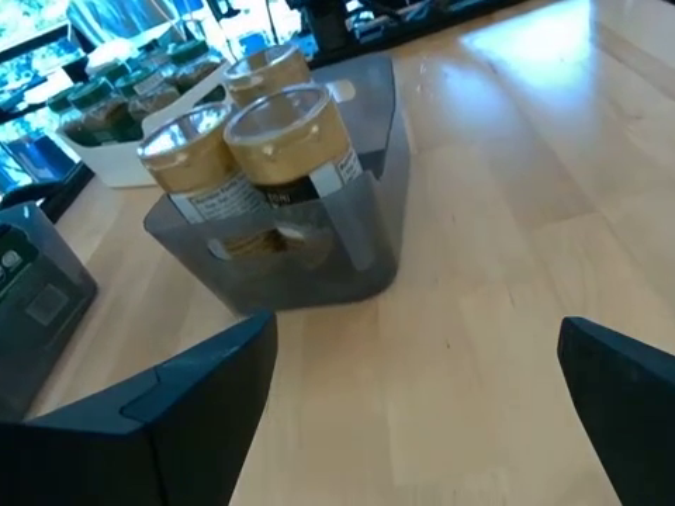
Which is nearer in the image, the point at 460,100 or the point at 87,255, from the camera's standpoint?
the point at 460,100

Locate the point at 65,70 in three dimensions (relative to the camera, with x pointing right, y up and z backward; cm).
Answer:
(-101.5, 68.3, -180.1)

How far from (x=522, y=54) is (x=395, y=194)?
0.266 metres

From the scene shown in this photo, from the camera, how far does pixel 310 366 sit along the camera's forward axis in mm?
251

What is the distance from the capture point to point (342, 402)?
0.225 meters

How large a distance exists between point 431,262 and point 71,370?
0.259 metres

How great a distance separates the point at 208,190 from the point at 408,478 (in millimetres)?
174

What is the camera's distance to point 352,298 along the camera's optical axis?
10.79 inches

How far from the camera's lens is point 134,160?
0.508m

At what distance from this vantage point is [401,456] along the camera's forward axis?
0.636ft

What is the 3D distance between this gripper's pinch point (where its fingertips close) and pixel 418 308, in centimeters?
14.7

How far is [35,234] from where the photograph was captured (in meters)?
0.353

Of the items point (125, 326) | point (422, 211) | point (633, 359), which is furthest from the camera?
point (125, 326)

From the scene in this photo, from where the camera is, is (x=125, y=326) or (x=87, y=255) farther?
(x=87, y=255)

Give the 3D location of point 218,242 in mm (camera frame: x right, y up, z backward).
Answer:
(-65, 6, -258)

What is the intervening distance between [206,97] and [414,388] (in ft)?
1.280

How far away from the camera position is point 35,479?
4.3cm

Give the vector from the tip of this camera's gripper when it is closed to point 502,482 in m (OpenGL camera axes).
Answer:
(0.044, -0.069, -0.063)

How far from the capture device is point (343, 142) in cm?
22.8

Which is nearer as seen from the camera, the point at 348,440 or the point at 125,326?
the point at 348,440

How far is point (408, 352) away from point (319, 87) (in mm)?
141

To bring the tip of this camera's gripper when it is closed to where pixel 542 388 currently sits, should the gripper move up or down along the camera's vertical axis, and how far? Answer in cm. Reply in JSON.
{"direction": "down", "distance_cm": 3.9}

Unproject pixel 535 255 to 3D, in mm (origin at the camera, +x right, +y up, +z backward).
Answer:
(112, -1, -248)

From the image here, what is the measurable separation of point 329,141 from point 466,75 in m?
0.299

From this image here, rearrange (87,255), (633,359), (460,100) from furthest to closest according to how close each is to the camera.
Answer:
(87,255)
(460,100)
(633,359)

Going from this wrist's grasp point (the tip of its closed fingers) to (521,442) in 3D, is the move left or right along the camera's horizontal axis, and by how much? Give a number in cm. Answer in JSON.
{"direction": "right", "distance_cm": 5.5}

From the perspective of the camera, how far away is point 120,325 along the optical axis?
0.350 metres
